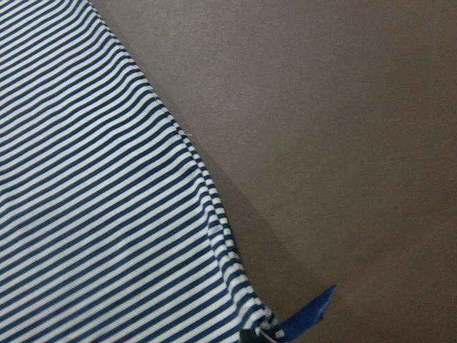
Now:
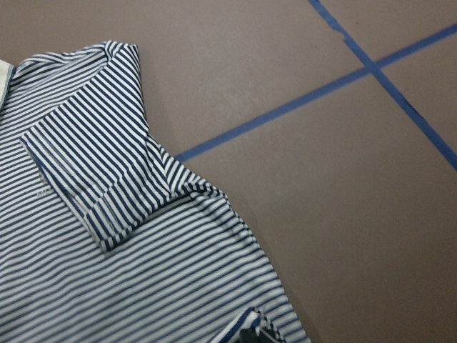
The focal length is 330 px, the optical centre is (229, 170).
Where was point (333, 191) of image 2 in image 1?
out of view
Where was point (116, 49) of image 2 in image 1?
out of view
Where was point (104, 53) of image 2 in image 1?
out of view
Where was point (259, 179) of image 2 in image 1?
out of view
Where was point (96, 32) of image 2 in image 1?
out of view
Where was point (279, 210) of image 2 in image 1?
out of view
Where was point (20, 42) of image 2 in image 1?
out of view
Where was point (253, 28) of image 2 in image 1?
out of view
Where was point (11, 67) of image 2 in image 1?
out of view
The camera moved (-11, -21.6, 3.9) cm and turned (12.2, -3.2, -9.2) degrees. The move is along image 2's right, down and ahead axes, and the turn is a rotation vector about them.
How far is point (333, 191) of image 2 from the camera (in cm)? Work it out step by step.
In image 1: out of view, so can't triangulate
Depth by eye ~ 27.8 cm
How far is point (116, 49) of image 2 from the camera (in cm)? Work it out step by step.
In image 1: out of view, so can't triangulate
Depth by eye ~ 35.7 cm
